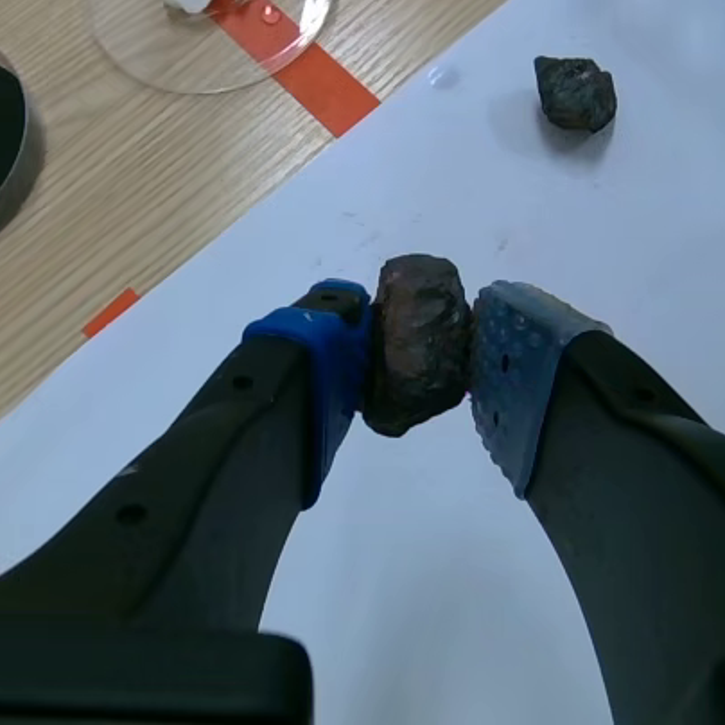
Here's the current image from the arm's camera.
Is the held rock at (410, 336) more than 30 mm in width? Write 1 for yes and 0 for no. 0
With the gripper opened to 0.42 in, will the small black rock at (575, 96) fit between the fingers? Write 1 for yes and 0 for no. 0
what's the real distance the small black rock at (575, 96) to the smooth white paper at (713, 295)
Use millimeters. 72 mm
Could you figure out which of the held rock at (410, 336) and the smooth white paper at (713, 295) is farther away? the smooth white paper
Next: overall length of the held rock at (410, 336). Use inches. 1.2 in
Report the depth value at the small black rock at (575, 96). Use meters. 0.212 m
